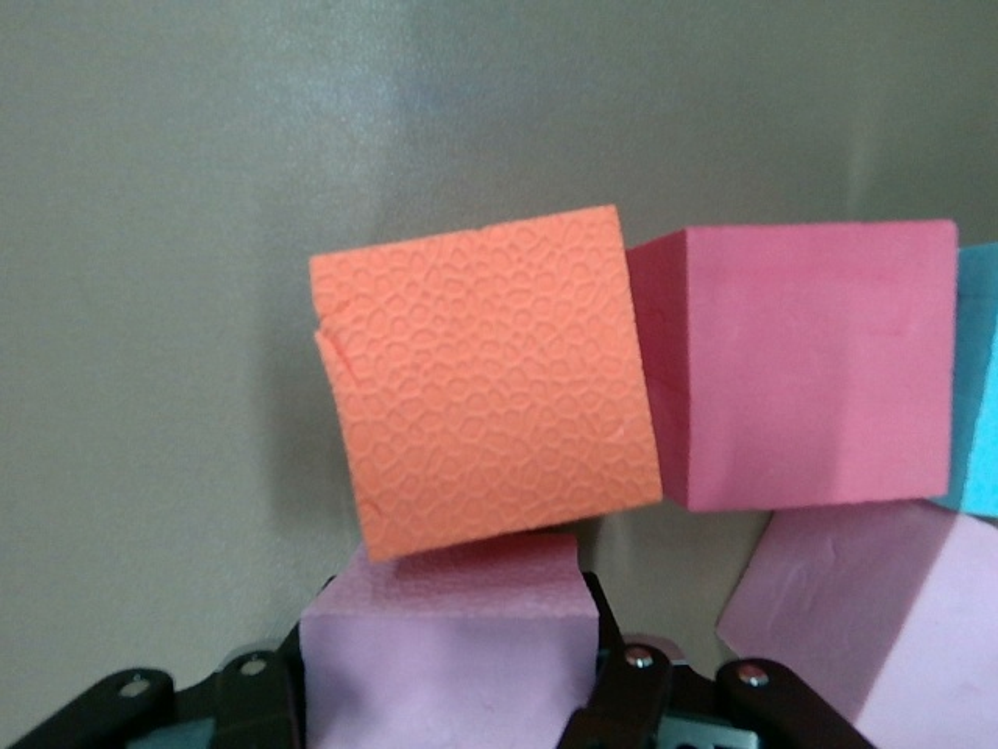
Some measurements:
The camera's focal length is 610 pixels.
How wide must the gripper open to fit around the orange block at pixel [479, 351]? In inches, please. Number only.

2.2

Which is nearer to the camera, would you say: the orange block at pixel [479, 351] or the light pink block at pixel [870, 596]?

orange block

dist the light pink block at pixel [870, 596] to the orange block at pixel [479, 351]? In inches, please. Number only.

4.5

